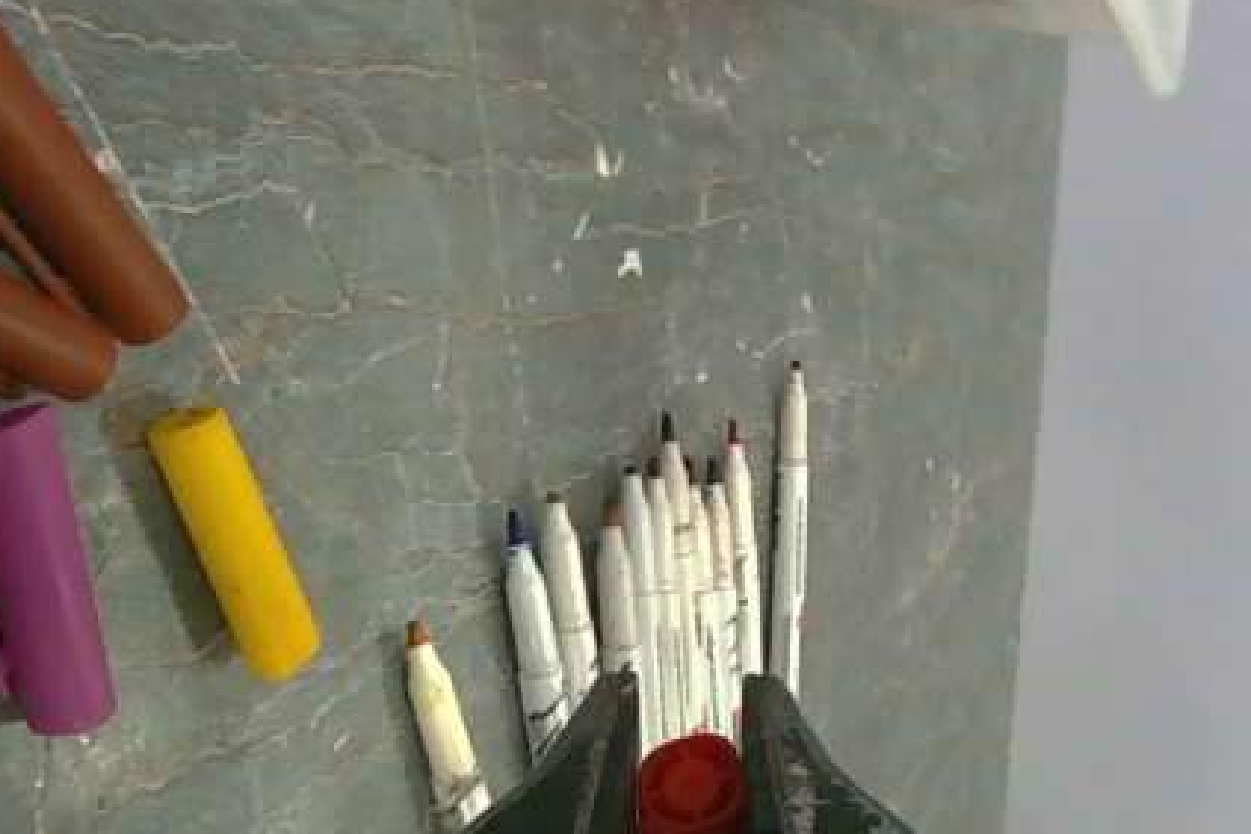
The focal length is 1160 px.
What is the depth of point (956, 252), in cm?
52.7
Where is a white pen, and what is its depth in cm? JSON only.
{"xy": [533, 637], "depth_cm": 24.1}
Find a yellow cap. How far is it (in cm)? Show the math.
Pixel: (199, 453)
Opposite edges: (181, 412), (294, 669)
Size in pixels = sqrt((294 - 181)^2 + (669 - 412)^2) = 281 px
Physical size: about 4.2 cm
Distance from the camera = focal length * physical size / size in pixels = 1160 * 4.2 / 281 = 17.3 cm
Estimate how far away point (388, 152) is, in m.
0.201
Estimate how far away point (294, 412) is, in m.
0.187
